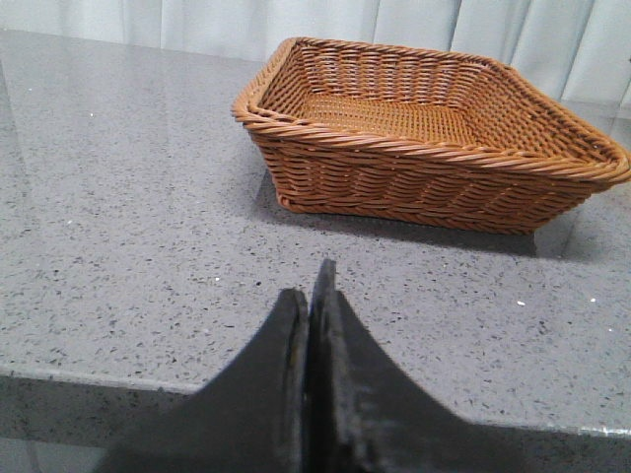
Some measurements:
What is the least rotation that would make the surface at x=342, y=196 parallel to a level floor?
around 65°
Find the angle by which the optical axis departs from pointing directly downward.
around 60°
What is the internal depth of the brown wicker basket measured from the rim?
around 5.9 cm
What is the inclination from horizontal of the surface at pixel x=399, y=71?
around 76°
